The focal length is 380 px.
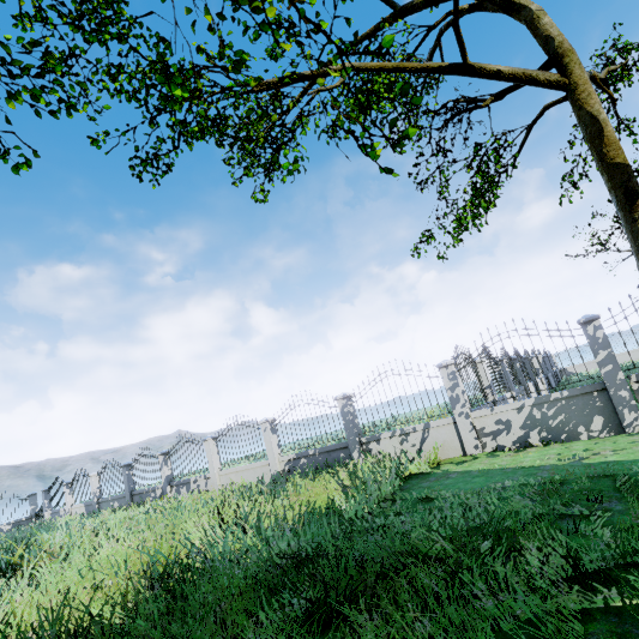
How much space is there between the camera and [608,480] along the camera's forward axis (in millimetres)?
4622

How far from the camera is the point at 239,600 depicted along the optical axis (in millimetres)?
3444

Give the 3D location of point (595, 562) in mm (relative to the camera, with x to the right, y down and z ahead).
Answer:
(2097, 1859, 2781)

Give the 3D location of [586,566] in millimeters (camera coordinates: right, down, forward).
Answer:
(2032, 1885, 2778)

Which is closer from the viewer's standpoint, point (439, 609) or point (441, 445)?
point (439, 609)

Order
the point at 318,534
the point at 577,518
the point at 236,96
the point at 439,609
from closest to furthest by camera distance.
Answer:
the point at 439,609 < the point at 577,518 < the point at 318,534 < the point at 236,96

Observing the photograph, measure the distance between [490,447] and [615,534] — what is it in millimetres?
5836

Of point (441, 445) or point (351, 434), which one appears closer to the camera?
point (441, 445)

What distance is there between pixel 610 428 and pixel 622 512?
4855mm

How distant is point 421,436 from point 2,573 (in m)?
8.82

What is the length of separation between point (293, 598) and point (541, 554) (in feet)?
7.18

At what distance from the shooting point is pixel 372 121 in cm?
575

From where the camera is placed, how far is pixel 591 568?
279 centimetres

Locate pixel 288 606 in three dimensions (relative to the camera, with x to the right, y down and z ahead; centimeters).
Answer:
(-28, 259, 331)

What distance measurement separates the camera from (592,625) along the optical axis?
7.17ft

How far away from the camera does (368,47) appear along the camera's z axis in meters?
20.6

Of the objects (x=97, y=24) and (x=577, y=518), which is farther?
(x=97, y=24)

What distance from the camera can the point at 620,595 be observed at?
2.39 metres

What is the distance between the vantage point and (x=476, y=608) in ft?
8.28

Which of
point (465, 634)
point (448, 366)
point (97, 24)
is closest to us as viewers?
point (465, 634)

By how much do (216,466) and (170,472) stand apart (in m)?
3.24

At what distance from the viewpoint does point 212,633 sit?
3.40m

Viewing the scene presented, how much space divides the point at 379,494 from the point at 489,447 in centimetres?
358
